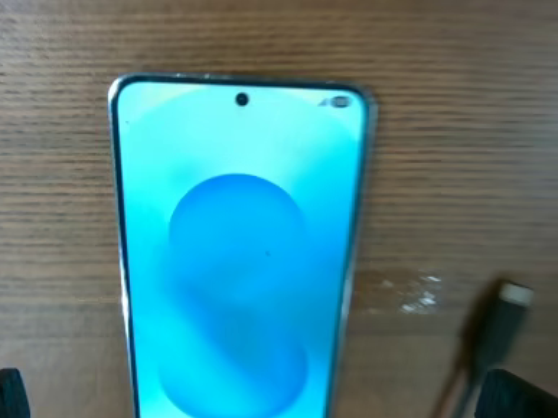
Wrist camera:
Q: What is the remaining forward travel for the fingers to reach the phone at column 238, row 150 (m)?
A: ~0.055 m
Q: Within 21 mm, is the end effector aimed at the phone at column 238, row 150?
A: no
